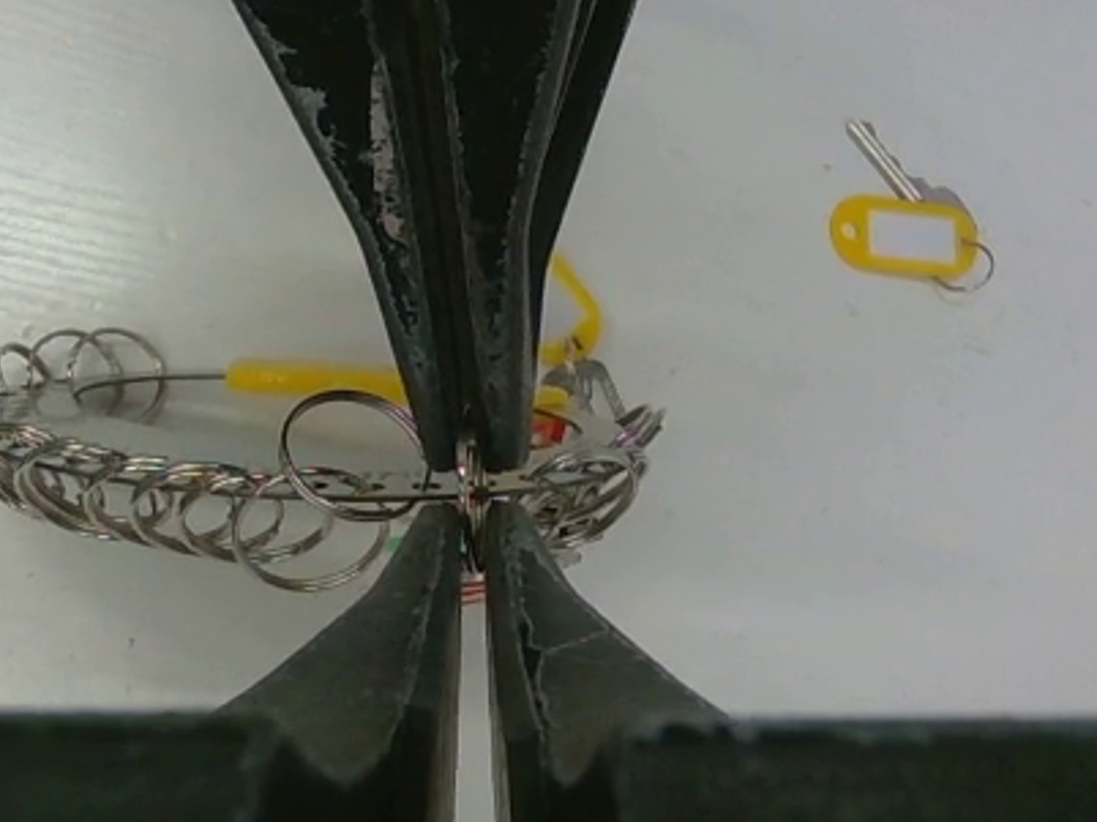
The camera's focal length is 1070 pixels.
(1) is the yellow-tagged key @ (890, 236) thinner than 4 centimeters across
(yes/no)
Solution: Yes.
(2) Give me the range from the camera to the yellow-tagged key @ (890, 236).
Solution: Roughly 12.3 inches.
